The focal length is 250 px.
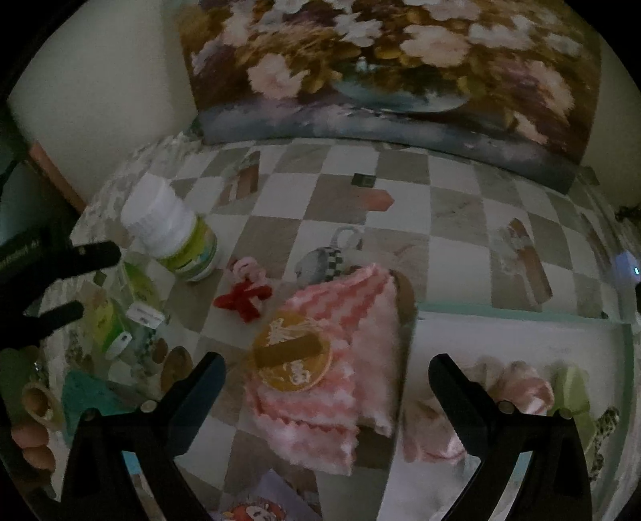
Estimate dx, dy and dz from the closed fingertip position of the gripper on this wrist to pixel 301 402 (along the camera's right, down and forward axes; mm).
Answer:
(-16, 40, 14)

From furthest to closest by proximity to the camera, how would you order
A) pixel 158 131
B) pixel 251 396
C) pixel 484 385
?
pixel 158 131
pixel 251 396
pixel 484 385

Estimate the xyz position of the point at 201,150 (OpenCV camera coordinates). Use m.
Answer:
(-0.213, -0.228, 0.342)

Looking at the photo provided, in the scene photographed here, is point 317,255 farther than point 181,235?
Yes

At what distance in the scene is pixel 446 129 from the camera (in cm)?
23.5

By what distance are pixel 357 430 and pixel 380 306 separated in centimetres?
8.9

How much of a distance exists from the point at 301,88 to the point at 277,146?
91mm

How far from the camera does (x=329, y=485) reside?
0.137 m

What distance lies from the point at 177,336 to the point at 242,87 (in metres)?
0.332

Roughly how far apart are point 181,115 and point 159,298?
1.418 feet

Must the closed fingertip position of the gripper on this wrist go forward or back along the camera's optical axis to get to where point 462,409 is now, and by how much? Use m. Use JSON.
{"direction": "back", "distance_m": 0.059}

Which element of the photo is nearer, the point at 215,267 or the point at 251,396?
the point at 251,396

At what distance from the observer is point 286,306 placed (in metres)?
0.184

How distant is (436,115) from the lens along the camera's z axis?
0.226 metres

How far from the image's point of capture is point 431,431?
0.390ft

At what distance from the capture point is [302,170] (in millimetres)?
270

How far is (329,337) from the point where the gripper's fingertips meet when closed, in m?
0.032

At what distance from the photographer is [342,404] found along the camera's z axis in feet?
0.453

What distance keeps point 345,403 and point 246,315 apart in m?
0.103

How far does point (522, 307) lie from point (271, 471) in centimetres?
24.8

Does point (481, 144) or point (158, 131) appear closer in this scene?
point (481, 144)

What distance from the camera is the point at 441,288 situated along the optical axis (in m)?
0.188

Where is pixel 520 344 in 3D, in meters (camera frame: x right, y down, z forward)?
(0.163, 0.052, 0.153)

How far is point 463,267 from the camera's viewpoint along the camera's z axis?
0.629ft

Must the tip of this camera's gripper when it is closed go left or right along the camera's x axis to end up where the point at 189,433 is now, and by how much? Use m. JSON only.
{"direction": "left", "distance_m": 0.050}

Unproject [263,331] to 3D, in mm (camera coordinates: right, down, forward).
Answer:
(-40, 32, 158)

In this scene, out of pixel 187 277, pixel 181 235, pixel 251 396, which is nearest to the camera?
pixel 251 396
